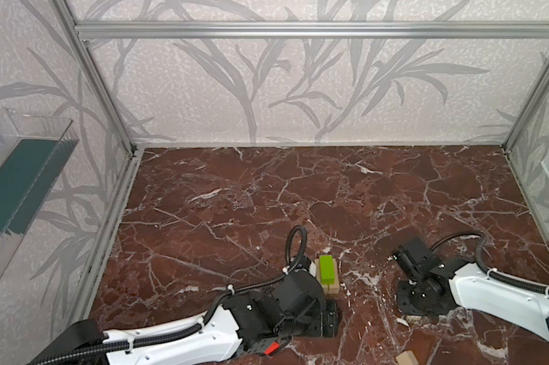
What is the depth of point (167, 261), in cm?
99.3
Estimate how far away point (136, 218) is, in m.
1.077
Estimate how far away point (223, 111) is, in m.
1.184
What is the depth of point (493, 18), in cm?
97.8
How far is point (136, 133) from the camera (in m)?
1.243
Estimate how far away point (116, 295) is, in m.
0.931
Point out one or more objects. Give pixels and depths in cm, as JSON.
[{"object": "small wood cube", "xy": [406, 360], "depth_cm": 82.9}]
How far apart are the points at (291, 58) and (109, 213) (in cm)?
66.9
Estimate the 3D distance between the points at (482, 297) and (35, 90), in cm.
96.4
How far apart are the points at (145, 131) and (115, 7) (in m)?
0.404
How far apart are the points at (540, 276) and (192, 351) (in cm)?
85.1
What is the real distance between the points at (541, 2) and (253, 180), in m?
0.852
